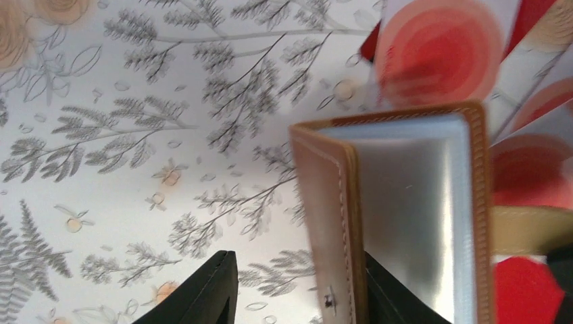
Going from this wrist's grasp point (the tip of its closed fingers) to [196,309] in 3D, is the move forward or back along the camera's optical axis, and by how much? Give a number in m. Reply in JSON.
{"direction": "back", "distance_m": 0.032}

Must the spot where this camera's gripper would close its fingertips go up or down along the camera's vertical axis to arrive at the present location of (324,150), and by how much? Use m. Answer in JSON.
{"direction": "up", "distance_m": 0.038}

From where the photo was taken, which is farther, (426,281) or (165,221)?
(165,221)

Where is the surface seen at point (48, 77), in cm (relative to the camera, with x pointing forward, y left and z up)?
(14.2, 11.7, 4.1)

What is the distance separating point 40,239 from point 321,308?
0.524ft

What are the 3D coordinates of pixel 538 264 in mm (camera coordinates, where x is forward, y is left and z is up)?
(143, -124, -51)

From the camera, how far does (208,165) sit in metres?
0.146

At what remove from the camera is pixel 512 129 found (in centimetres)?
13.1

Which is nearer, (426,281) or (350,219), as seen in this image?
(350,219)

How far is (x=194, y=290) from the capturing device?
0.067 m

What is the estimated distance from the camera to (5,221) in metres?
0.160

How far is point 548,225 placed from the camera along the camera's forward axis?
10.5cm

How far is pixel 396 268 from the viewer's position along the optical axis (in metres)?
0.121

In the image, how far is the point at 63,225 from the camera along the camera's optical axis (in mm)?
159

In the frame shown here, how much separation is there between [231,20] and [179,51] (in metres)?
0.028

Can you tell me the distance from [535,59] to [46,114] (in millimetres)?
231

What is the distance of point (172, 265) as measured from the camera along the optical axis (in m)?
0.159

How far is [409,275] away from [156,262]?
129 millimetres

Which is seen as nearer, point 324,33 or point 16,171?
point 324,33

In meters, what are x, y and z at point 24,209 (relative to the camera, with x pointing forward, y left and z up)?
(0.158, 0.144, -0.026)

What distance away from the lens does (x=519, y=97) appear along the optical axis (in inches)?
5.09

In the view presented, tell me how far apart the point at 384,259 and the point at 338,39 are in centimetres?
9.8

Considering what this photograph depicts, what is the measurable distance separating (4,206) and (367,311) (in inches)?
7.64

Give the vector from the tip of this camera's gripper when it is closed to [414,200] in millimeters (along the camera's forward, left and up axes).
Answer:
(18, -47, 19)

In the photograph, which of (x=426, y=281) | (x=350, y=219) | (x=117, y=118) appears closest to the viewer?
(x=350, y=219)

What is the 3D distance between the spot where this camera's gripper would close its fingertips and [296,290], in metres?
0.071

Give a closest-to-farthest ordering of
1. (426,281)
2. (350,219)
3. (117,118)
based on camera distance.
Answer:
1. (350,219)
2. (426,281)
3. (117,118)
